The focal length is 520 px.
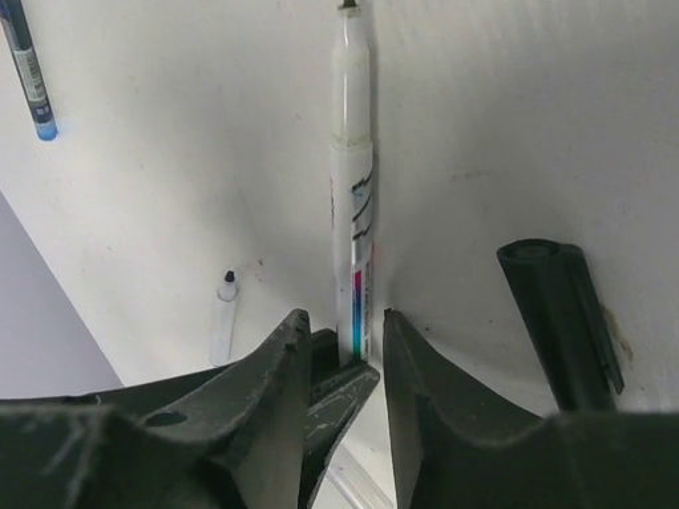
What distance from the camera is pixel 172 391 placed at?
142 millimetres

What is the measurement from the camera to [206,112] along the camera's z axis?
16.9 cm

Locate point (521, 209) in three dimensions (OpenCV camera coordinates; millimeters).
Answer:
(36, -9, 101)

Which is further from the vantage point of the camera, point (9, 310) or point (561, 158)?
point (9, 310)

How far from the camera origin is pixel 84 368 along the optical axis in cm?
66.9

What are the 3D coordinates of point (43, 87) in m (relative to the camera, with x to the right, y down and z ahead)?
(-0.155, -0.088, 0.273)

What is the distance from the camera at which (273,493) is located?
78 millimetres

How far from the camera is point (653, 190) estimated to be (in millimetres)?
81

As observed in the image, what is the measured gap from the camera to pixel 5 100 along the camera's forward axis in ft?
1.14

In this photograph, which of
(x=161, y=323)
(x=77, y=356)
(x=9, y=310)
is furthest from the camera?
(x=77, y=356)

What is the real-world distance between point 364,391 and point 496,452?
120 millimetres

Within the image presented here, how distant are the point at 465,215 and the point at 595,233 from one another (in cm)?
2.8

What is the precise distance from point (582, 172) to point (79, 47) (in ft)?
0.69

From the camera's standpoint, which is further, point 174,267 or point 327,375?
point 174,267

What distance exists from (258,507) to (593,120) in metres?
0.08

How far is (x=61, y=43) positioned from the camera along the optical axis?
228 mm

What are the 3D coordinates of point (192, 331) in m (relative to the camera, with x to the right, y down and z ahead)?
(-0.085, 0.045, 0.302)

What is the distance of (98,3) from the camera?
0.18 metres

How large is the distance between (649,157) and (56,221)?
1.445ft

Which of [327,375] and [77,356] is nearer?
[327,375]

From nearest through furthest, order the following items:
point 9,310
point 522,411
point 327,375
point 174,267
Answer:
point 522,411
point 327,375
point 174,267
point 9,310

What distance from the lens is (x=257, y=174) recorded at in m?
0.17

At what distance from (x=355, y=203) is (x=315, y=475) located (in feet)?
0.28
